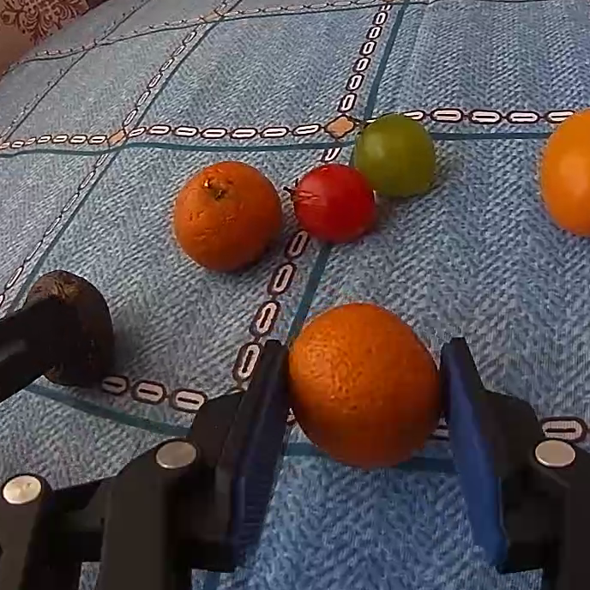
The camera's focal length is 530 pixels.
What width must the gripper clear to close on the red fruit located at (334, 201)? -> Approximately 2.7 cm.
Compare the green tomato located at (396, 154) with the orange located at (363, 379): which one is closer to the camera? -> I'd say the orange.
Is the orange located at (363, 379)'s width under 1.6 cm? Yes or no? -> No.
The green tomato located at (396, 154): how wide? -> Probably around 2.8 cm.
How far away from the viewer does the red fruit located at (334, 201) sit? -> Around 17.3 cm.
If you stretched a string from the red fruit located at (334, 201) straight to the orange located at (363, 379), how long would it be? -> 7.8 cm
